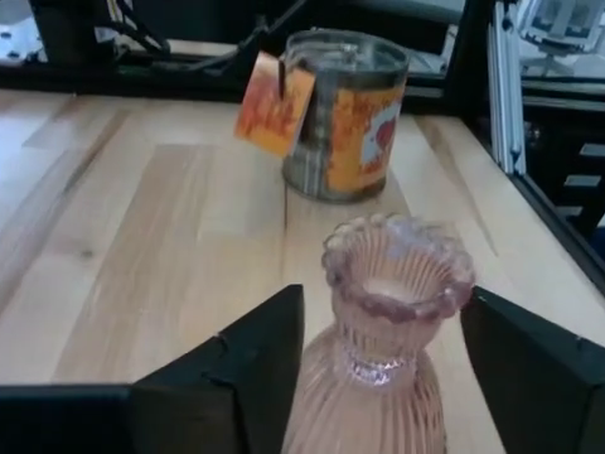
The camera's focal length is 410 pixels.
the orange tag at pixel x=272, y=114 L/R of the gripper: Left.
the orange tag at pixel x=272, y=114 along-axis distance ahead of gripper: 6 in.
